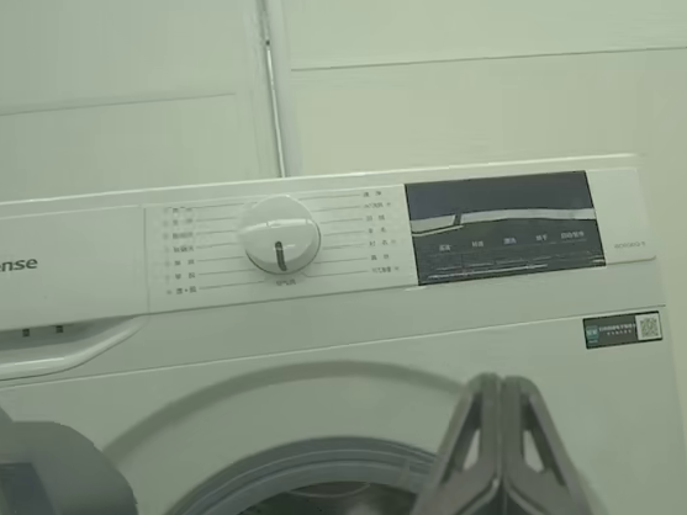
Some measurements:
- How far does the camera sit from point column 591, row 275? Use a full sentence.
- The estimated depth of point column 591, row 275 from the camera is 15.8 inches.
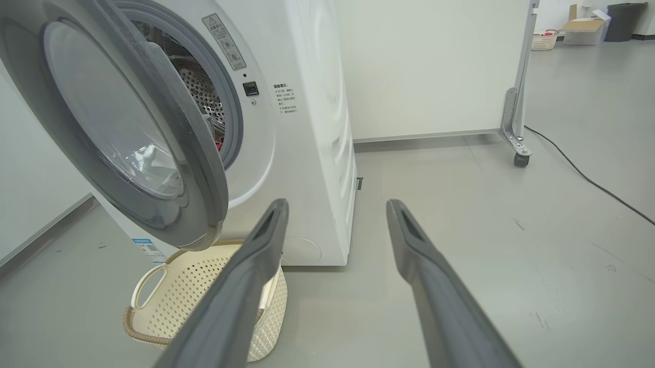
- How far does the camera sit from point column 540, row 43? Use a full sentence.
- The estimated depth of point column 540, row 43 from the camera is 65.5 inches.
